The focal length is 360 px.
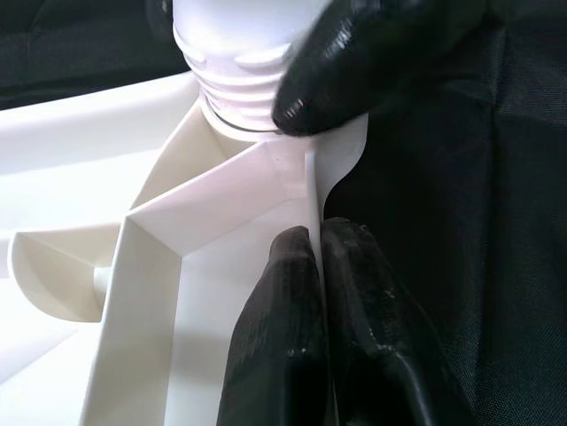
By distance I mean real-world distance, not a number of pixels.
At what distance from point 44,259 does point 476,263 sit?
16.3 cm

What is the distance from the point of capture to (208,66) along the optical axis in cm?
9.0

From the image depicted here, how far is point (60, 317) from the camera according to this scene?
0.131m

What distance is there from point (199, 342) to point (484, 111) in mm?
147

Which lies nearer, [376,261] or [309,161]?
[376,261]

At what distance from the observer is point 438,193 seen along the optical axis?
0.451 feet

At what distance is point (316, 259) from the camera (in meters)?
0.078

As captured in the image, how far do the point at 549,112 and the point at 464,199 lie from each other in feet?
0.182

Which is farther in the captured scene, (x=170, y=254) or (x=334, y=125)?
(x=170, y=254)

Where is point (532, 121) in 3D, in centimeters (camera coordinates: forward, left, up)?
(14.5, -10.0, 3.8)

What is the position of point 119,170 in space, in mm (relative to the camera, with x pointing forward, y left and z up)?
(185, 87, 22)

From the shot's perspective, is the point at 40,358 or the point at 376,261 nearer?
the point at 376,261

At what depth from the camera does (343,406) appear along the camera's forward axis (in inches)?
2.45

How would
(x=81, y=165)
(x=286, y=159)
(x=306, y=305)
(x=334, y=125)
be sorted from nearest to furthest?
(x=306, y=305), (x=334, y=125), (x=286, y=159), (x=81, y=165)

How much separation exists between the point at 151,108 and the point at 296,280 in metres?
0.127

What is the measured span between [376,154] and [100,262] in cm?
12.6

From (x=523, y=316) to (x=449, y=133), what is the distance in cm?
7.5

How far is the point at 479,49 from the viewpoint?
0.541 feet

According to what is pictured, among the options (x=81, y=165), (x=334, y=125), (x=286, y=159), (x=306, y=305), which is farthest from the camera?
(x=81, y=165)

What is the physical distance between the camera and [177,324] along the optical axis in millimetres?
132

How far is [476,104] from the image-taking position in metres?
0.153

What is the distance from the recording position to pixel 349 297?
0.205ft

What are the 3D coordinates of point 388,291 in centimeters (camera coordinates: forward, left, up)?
(6.2, -1.8, -1.3)
